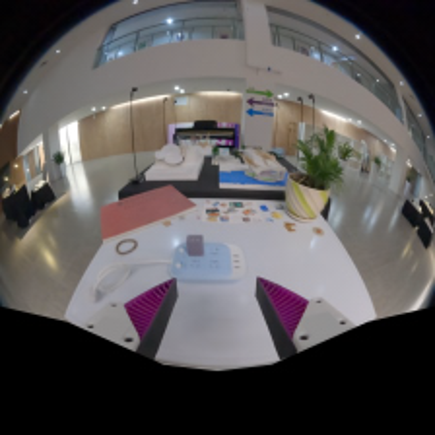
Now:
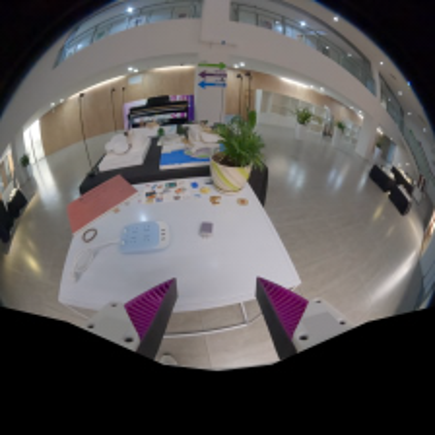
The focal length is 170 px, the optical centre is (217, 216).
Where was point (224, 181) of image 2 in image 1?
[303, 205]
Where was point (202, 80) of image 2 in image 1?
[250, 107]
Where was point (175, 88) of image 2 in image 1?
[221, 115]
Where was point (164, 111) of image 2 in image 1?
[210, 136]
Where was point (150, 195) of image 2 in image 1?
[212, 212]
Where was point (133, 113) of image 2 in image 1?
[178, 134]
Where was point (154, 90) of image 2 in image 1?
[200, 114]
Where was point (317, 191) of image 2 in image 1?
[359, 229]
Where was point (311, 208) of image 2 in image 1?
[355, 247]
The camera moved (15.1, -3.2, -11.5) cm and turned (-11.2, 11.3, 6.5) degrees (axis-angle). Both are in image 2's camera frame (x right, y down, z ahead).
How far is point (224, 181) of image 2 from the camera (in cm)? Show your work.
In image 1: (303, 205)
Lens distortion: too large to triangulate
Depth: about 68.3 cm
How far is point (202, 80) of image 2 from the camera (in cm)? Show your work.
In image 1: (250, 107)
Lens distortion: too large to triangulate
Depth: about 258.3 cm
